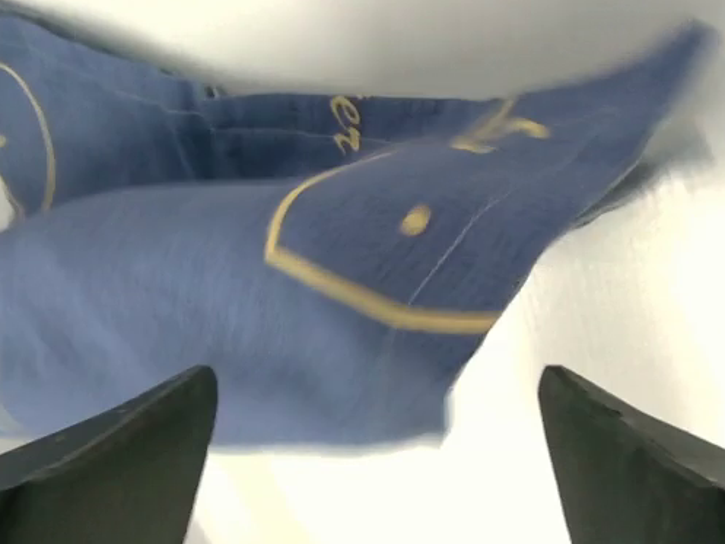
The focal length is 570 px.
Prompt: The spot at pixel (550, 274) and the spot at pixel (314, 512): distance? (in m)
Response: The vector from the spot at pixel (550, 274) to the spot at pixel (314, 512) has a length of 0.337 m.

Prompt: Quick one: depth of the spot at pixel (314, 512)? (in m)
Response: Along the camera's viewing axis, the spot at pixel (314, 512) is 0.473 m out.

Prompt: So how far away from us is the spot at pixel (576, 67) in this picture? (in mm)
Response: From the lens, the spot at pixel (576, 67) is about 185 mm away.

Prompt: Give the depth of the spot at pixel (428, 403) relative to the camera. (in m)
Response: The distance between the lens and the spot at pixel (428, 403) is 0.171 m.

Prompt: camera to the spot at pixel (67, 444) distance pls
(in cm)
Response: The distance from the camera to the spot at pixel (67, 444) is 9.2 cm.

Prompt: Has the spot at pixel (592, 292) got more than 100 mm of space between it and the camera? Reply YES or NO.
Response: YES

